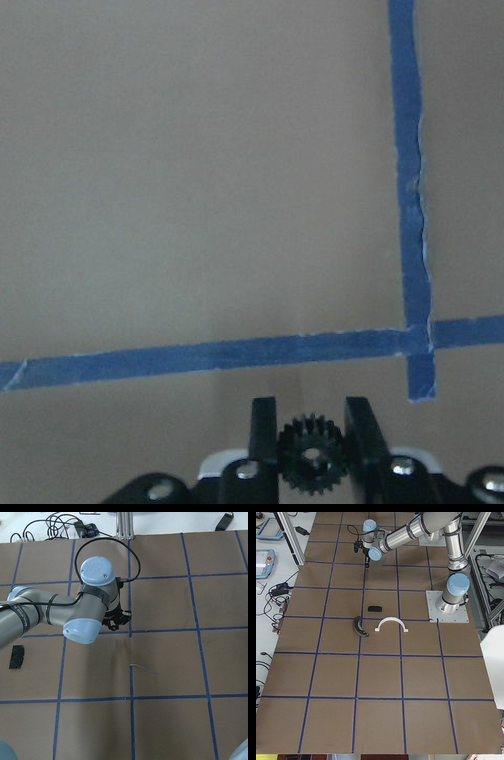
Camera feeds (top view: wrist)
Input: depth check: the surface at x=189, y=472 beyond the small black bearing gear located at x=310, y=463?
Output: yes
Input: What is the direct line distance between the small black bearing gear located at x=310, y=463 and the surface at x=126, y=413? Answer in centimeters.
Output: 6.7 cm
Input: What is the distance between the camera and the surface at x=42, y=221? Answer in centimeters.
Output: 16.7 cm
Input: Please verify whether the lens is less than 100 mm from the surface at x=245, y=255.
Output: no
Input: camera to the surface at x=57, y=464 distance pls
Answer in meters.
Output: 0.173 m
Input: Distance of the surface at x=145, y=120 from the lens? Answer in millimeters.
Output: 165 mm
